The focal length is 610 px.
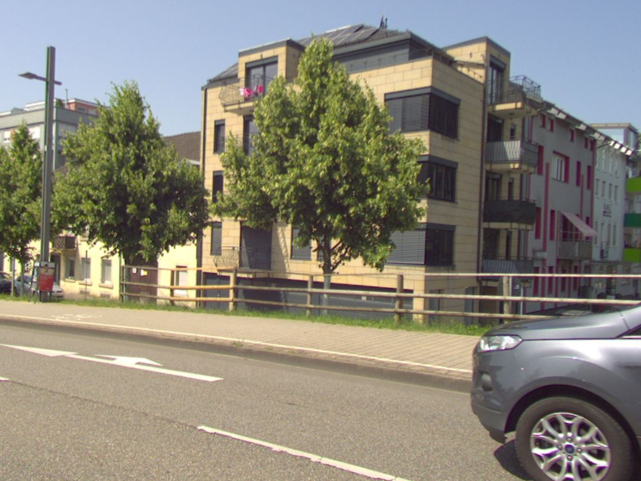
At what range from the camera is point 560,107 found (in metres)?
36.2

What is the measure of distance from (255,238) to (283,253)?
2.03 m

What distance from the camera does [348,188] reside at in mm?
13956

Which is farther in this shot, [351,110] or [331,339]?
[351,110]

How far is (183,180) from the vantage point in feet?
67.8

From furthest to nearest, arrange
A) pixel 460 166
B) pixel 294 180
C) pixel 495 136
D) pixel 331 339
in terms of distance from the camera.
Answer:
pixel 495 136, pixel 460 166, pixel 294 180, pixel 331 339

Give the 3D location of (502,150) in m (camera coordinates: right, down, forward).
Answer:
(8.15, -4.00, 29.52)

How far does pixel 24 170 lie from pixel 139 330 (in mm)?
15575

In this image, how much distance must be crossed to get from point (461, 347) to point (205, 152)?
25.0 m

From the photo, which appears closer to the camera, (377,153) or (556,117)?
(377,153)

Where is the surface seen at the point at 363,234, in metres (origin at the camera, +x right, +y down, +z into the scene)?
(0.92, -0.14, 13.97)

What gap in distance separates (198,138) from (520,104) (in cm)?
2016

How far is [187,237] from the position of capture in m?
21.3

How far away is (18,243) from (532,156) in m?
23.5

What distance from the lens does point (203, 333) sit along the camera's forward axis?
429 inches

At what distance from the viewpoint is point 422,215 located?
44.8 ft

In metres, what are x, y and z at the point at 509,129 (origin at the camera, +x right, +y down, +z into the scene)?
(9.31, -5.44, 32.54)

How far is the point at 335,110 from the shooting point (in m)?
14.2

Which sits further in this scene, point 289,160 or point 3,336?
point 289,160

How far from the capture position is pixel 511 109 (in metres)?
29.8

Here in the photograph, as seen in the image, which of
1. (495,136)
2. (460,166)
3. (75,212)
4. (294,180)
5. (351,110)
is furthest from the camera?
(495,136)

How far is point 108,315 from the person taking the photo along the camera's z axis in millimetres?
13921

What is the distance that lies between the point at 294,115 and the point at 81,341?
24.3 ft
